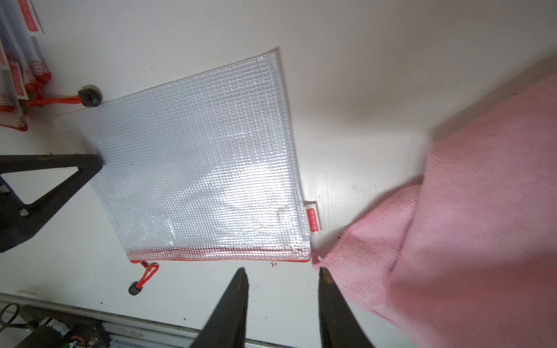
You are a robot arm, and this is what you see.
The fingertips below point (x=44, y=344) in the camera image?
no
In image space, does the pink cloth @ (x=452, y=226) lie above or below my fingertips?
above
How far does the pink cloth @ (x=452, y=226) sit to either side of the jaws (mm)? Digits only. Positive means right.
118
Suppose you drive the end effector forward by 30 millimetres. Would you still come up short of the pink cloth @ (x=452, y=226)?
yes
